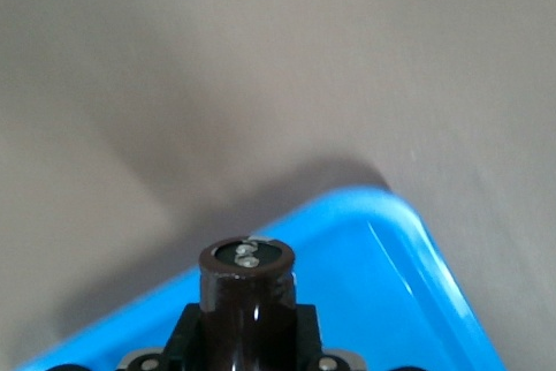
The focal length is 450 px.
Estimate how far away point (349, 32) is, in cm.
22.0
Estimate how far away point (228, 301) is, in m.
0.129
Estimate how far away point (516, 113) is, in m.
0.229
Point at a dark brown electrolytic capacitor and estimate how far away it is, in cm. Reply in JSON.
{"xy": [246, 281], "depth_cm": 12.8}
